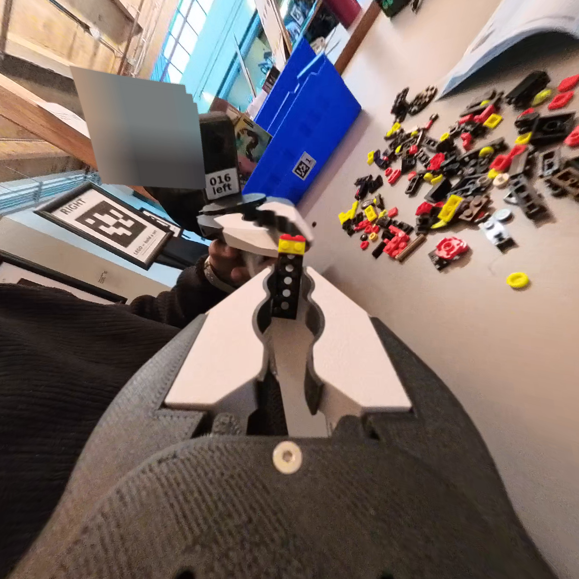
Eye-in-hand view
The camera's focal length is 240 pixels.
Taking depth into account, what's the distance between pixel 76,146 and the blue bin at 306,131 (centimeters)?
about 189.2cm

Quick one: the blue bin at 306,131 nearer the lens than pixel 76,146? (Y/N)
Y

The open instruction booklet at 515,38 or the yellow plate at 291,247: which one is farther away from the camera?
the open instruction booklet

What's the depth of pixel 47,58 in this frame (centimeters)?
about 301.9cm

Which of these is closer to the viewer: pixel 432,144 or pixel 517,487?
pixel 517,487

